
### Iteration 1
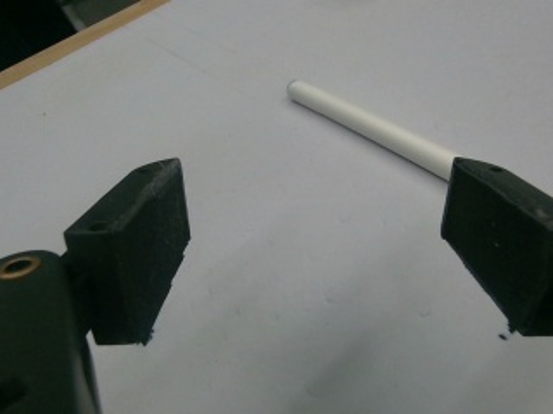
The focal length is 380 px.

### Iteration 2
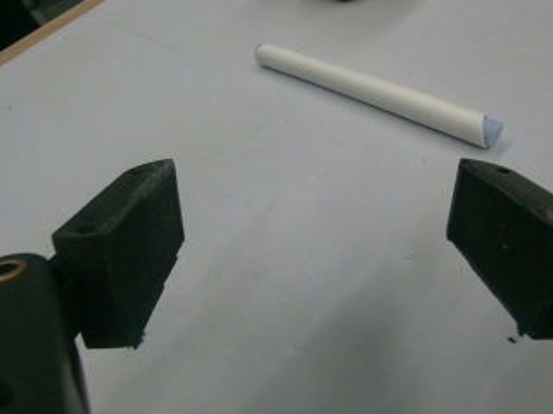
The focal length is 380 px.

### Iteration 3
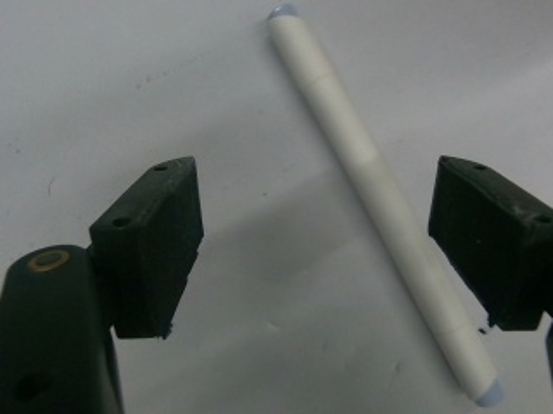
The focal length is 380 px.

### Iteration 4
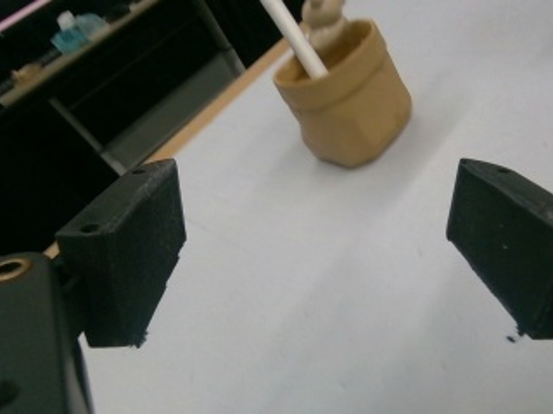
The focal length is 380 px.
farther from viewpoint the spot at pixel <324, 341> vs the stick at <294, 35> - the stick at <294, 35>
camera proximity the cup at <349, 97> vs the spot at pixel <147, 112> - the cup at <349, 97>
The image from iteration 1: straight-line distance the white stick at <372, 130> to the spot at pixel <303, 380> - 127 mm
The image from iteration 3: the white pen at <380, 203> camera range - 121 mm
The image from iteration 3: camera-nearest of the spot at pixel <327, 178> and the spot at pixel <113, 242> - the spot at pixel <113, 242>
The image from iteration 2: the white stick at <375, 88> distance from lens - 178 mm
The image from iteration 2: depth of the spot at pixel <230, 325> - 138 mm
